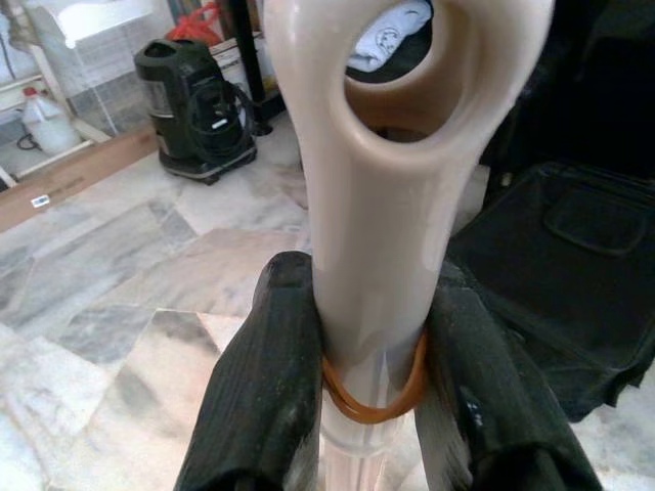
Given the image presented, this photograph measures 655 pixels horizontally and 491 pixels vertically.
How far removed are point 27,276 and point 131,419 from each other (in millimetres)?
609

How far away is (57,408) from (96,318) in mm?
231

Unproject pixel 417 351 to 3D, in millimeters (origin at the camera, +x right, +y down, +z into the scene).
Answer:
(15, 19, 75)

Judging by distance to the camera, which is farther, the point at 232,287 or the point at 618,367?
the point at 232,287

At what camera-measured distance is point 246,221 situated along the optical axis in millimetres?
1274

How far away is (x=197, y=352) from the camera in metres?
0.971

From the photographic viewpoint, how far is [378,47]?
911mm

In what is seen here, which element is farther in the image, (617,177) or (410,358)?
(617,177)

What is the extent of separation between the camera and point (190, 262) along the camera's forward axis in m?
1.174

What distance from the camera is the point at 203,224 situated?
1278 millimetres

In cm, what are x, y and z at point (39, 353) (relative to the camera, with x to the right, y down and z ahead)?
(-70.6, 26.3, 100.2)

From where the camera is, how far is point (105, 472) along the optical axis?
2.656 feet

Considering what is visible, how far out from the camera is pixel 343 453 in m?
0.110

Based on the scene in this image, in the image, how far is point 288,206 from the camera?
1.309 m

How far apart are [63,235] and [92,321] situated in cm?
39.8

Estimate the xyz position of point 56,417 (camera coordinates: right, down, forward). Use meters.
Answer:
(-0.589, 0.372, 0.890)

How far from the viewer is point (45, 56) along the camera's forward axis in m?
1.503

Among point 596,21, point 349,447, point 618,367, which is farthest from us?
point 596,21

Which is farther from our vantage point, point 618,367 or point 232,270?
point 232,270

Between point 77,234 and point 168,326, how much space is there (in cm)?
52.6

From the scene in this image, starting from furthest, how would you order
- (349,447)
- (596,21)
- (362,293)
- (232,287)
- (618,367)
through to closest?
(232,287), (596,21), (618,367), (349,447), (362,293)

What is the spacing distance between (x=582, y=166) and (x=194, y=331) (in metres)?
0.992

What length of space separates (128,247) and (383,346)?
1314 mm
